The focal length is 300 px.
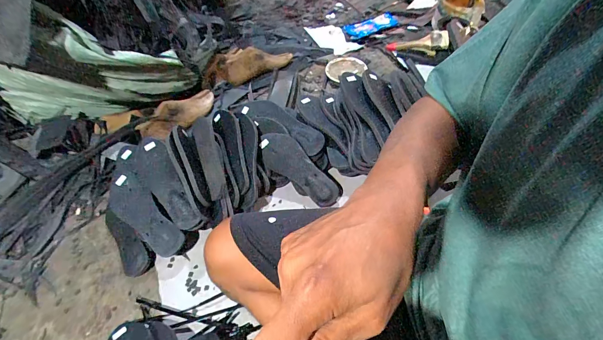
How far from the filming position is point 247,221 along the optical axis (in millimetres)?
508

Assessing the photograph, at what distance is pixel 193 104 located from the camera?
2.906ft

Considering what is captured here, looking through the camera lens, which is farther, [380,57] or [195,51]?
[380,57]

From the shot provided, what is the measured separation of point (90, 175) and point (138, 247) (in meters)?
0.288

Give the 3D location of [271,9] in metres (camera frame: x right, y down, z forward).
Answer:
(-0.127, -0.691, 1.307)

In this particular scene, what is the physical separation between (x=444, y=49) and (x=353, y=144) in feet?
1.281

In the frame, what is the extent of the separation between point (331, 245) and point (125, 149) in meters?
0.746

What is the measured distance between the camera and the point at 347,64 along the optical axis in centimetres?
100.9

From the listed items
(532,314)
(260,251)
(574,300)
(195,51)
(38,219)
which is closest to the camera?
(574,300)

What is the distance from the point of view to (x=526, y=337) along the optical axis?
257 mm

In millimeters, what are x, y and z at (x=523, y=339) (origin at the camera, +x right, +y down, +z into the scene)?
(191, 145, 261)

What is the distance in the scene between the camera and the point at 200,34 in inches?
36.81

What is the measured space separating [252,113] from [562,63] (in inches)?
24.94

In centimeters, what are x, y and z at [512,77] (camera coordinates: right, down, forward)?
(16.8, -7.3, 24.1)

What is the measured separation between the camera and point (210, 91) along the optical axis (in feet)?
3.141

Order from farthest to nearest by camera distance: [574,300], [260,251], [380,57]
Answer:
[380,57], [260,251], [574,300]

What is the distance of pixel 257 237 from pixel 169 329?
0.988ft

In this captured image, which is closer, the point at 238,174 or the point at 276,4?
the point at 238,174

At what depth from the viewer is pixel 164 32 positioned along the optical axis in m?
0.860

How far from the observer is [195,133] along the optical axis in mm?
770

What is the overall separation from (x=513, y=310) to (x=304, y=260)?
8.22 inches

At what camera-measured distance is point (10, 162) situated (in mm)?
789
